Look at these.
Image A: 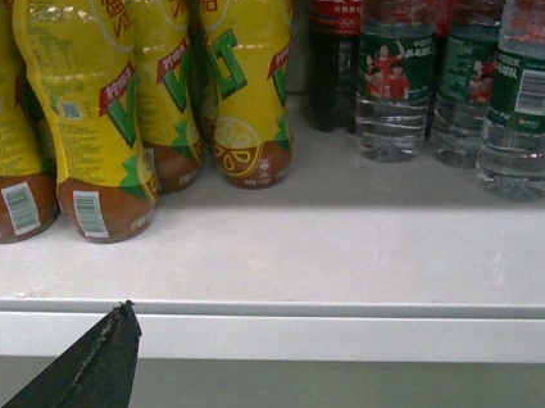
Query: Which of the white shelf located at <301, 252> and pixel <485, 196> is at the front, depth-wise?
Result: The white shelf located at <301, 252>.
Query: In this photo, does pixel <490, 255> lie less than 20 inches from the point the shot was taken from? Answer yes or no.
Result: Yes.
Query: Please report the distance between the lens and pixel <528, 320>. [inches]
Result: 11.8 inches.
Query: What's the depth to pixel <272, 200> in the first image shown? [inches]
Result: 16.5 inches.
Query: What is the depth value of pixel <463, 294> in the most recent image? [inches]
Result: 12.3 inches.
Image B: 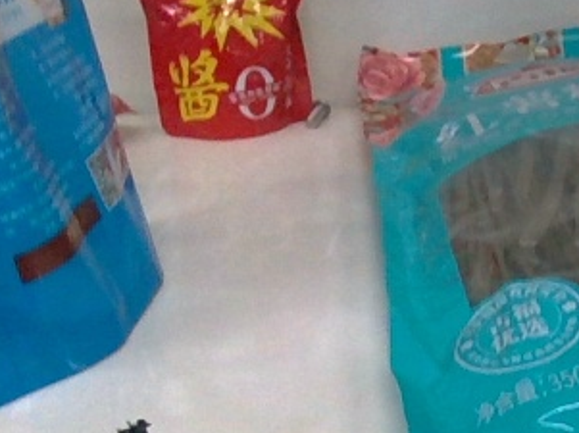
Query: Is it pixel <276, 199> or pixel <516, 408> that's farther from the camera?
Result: Pixel <276, 199>.
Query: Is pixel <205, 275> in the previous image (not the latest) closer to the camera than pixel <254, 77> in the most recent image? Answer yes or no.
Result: Yes.
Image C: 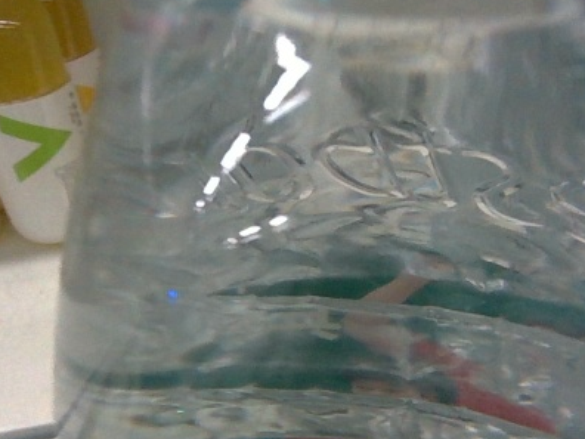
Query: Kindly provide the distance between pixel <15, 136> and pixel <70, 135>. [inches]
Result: 1.2 inches.
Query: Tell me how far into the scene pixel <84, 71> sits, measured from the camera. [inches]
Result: 15.1 inches.
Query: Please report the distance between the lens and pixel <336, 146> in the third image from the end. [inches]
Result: 20.0 inches.
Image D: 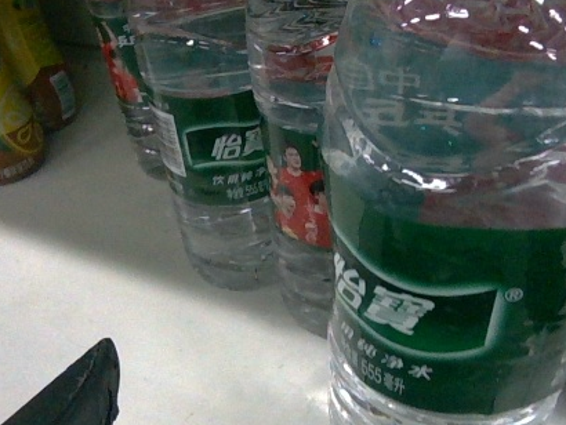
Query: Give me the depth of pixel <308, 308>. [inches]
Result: 10.0 inches.
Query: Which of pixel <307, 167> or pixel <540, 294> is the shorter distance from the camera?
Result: Pixel <540, 294>.
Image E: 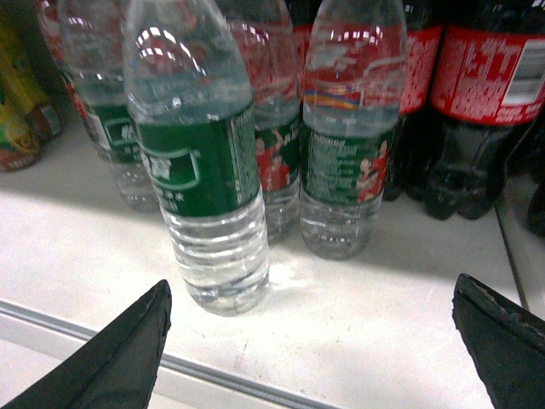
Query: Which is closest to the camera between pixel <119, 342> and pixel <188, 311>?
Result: Pixel <119, 342>.
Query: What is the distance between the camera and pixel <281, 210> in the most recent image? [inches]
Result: 10.7 inches.
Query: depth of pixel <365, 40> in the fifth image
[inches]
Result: 7.4 inches.
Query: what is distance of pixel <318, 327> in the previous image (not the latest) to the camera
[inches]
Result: 10.2 inches.
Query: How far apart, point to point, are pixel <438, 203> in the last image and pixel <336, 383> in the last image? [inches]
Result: 7.2 inches.
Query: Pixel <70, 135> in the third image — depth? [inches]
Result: 14.1 inches.
